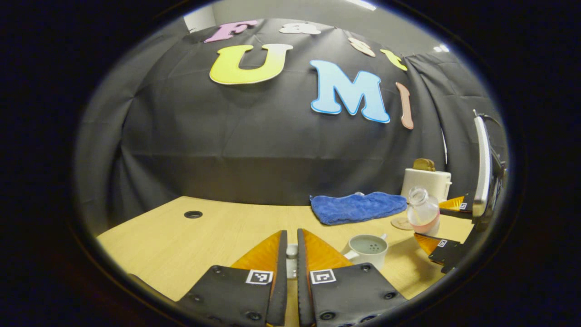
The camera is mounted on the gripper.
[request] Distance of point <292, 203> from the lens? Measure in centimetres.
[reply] 51.3 cm
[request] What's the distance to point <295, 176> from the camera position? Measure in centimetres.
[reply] 50.1 cm
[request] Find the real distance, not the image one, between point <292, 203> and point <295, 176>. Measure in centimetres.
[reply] 11.5 cm
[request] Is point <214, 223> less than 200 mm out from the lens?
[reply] nope
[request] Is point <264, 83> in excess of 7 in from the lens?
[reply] yep
